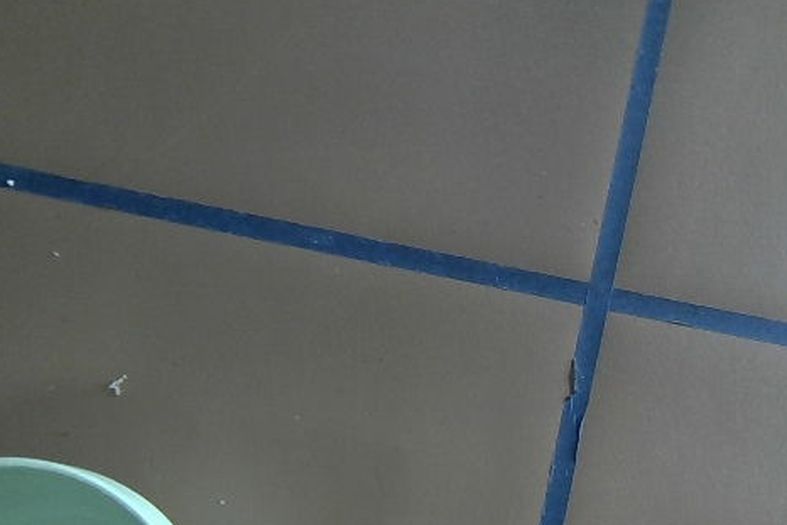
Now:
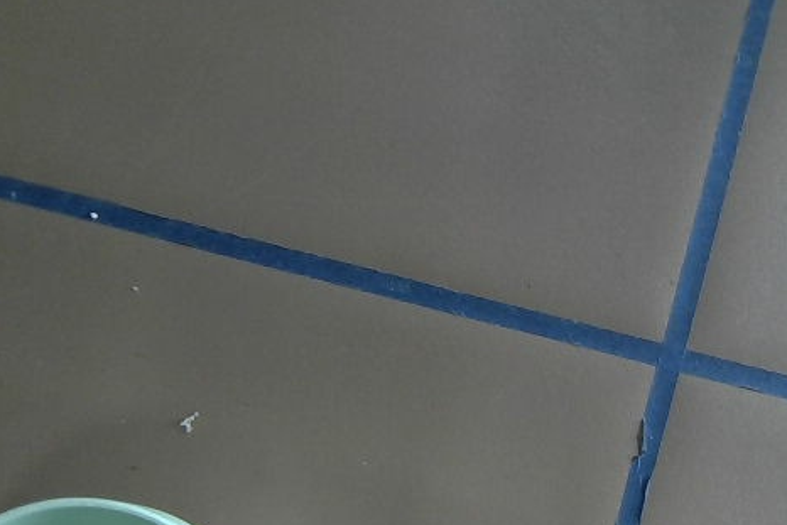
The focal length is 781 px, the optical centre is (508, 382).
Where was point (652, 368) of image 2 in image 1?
[580, 308]
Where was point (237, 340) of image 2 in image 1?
[161, 299]
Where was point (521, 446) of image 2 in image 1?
[453, 392]
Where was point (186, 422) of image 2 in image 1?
[115, 385]
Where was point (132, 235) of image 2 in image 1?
[50, 199]
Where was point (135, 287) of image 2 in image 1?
[56, 251]
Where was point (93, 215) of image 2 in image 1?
[10, 182]
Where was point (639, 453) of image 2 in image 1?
[571, 393]
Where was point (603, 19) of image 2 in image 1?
out of view
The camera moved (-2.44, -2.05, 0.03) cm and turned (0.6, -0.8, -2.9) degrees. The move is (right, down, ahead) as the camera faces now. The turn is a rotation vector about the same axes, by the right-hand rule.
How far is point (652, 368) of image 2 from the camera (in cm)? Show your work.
In image 1: (580, 308)
Lens distortion: small
With the camera's turn undone = (580, 308) rotated by (-0.6, 0.8, 2.9) degrees = (594, 320)
Shift in x = 594 − 652 = -58 px
Pixels from centre = 594 − 508 = 86 px
Depth = (focal length × move right − pixels from centre × move ahead) / shift = (781 × (-2.44) − 86 × 0.03) / (-58) = (-1905.64 − 2.58) / (-58) = -1908.22 / (-58) = 32.9 cm
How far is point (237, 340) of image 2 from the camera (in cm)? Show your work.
In image 1: (161, 299)
Lens distortion: small
With the camera's turn undone = (161, 299) rotated by (-0.6, 0.8, 2.9) degrees = (179, 291)
Shift in x = 179 − 237 = -58 px
Pixels from centre = 179 − 508 = -329 px
Depth = (focal length × move right − pixels from centre × move ahead) / shift = (781 × (-2.44) − (-329) × 0.03) / (-58) = (-1905.64 − (-9.87)) / (-58) = -1895.77 / (-58) = 32.7 cm
